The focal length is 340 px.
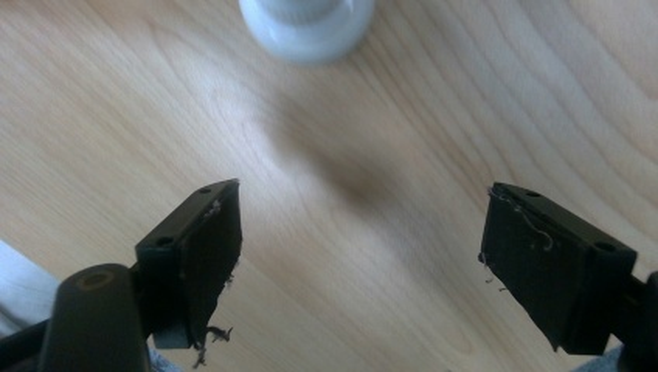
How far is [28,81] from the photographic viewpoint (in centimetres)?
13.0

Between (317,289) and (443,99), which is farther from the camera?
(317,289)

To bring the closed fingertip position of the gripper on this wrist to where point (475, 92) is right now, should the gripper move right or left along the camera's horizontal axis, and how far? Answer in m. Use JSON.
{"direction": "right", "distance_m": 0.046}

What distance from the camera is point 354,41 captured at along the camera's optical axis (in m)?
0.121

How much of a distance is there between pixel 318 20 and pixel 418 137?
5.6cm

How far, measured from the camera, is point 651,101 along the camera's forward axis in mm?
124

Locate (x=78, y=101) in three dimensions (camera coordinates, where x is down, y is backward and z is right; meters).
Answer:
(-0.033, -0.132, -0.099)

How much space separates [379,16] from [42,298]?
267mm

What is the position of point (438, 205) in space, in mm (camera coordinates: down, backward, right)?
(8, -142, 46)

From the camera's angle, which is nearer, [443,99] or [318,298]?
[443,99]

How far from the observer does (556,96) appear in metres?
0.125

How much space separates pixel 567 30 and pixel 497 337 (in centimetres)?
13.8

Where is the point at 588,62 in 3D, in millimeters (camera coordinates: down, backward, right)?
(-44, -120, 94)

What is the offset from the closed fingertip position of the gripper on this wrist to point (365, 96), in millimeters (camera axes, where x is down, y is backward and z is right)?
(-40, -15, 5)

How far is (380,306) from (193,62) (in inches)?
5.26

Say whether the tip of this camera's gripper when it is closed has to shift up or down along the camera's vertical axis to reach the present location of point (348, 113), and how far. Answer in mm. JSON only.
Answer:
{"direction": "up", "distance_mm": 34}

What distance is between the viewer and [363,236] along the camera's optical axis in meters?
0.149

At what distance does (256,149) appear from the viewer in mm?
137

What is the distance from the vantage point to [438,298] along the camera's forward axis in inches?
6.25

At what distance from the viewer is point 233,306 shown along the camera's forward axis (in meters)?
0.165

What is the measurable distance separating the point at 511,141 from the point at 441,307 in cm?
8.3

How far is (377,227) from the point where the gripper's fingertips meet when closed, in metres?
0.039

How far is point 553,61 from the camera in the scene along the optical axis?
0.396ft

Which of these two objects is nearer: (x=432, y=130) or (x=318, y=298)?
(x=432, y=130)
